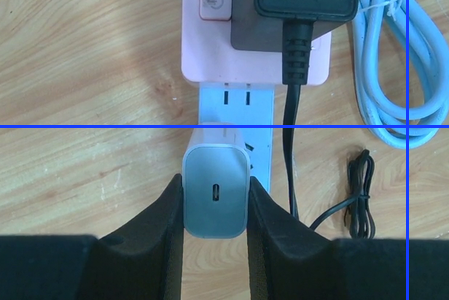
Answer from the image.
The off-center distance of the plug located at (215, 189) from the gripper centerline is 0.1 cm left.
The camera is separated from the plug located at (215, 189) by 12.8 cm.
